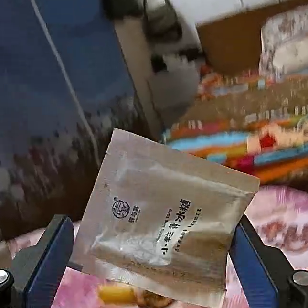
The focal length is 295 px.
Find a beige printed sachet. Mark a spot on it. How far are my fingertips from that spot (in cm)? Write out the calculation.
Where the fingertips would meet: at (148, 224), depth: about 12.9 cm
Beige printed sachet: at (166, 223), depth: about 11.1 cm
Ahead = object depth - fingertip depth = 11.1 - 12.9 = -1.8 cm
Right of the fingertips: about 0.7 cm
Down from the fingertips: about -0.5 cm
Distance = sqrt(ahead^2 + right^2 + down^2) = sqrt((-1.8)^2 + 0.7^2 + (-0.5)^2) = 2.0 cm
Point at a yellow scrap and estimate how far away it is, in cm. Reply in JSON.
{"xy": [118, 295], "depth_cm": 22.3}
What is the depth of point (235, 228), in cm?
10.8
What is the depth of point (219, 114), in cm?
129.7
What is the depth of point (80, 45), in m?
1.499
